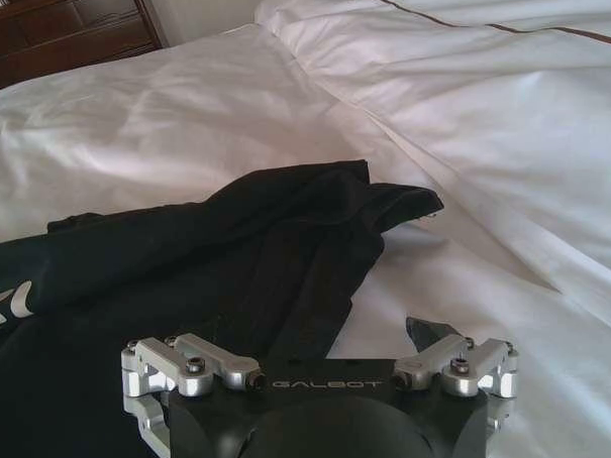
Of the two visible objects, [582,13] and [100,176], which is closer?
[582,13]

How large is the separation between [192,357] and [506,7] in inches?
20.91

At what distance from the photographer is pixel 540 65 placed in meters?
0.34

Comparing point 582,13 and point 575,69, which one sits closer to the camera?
point 575,69

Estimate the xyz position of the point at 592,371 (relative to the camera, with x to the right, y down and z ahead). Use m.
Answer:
(0.131, 0.066, 0.183)

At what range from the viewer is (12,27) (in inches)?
93.31

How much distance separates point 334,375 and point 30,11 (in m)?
3.11

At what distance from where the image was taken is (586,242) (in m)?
0.22

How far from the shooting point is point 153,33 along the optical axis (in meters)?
2.57

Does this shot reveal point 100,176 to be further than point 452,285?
Yes

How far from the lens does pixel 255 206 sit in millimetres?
275

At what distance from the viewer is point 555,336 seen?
0.651ft

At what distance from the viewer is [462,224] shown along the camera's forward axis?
11.12 inches

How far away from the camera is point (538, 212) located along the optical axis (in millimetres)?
245

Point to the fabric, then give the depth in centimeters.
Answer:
(238,261), 28.8 centimeters

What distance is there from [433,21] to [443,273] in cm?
43.3

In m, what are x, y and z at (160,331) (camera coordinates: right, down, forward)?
(-0.099, 0.070, 0.264)

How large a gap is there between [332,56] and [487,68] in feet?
0.94
